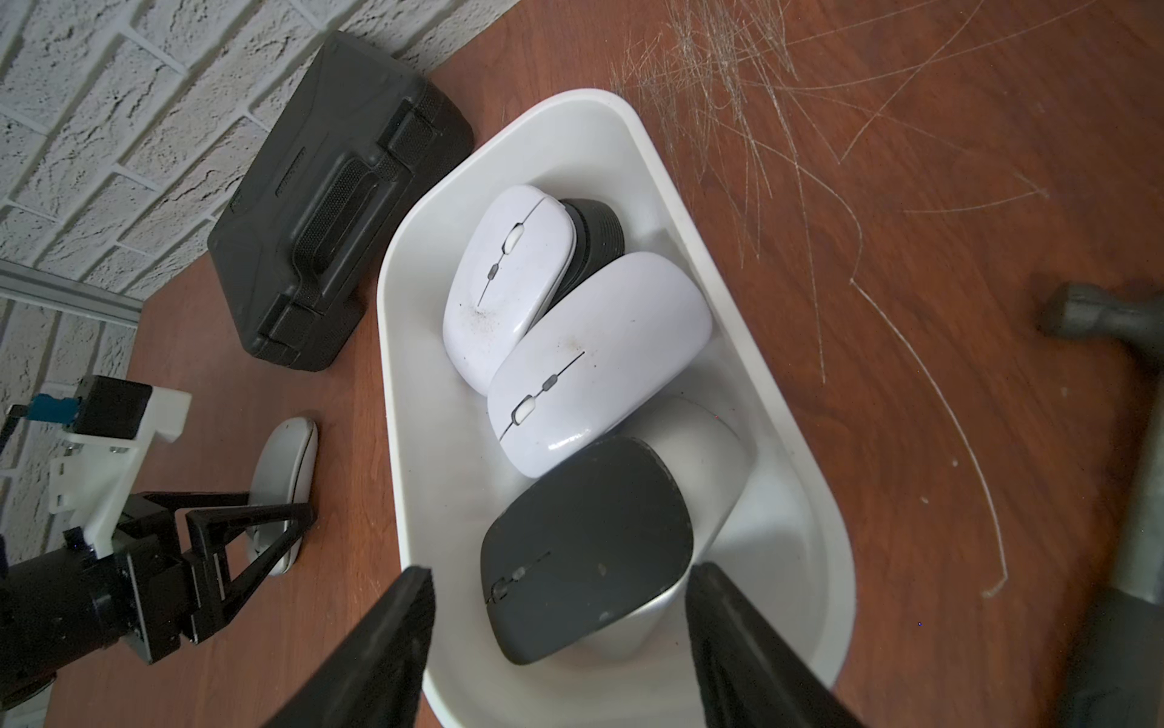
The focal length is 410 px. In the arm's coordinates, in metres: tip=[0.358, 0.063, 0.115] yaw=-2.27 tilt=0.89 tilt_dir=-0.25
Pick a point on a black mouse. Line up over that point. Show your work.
Black mouse: pixel (588, 547)
Going straight down, the gripper lands at: (637, 560)
Gap right in the image ≈ -0.018 m
Gap up in the image ≈ 0.003 m
Image right, in the arm's axes = (cos(yaw), sin(yaw)) = (cos(-2.27), sin(-2.27)) = (-0.644, -0.765)
Image up, in the arm's axes = (-sin(yaw), cos(yaw)) = (0.765, -0.644)
Move = gap right × image right + gap up × image up = -0.018 × (-0.644, -0.765) + 0.003 × (0.765, -0.644) = (0.014, 0.012) m
Target = tip + move = (0.358, 0.063) + (0.014, 0.012) = (0.372, 0.075) m
Length of the move = √(0.014² + 0.012²) = 0.018 m
Lined up to begin with (within 0.02 m)? 0.018 < 0.02, so yes
